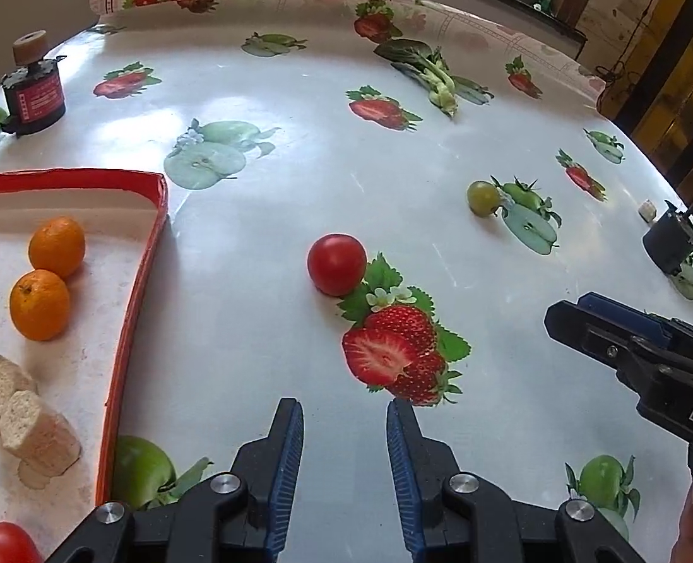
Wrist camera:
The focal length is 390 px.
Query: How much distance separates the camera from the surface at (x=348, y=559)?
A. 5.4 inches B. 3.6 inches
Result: A
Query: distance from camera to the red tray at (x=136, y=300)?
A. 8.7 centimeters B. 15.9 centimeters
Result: B
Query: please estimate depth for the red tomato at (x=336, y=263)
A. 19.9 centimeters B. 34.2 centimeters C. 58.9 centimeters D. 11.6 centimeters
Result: A
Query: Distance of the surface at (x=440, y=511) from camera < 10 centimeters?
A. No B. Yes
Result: B
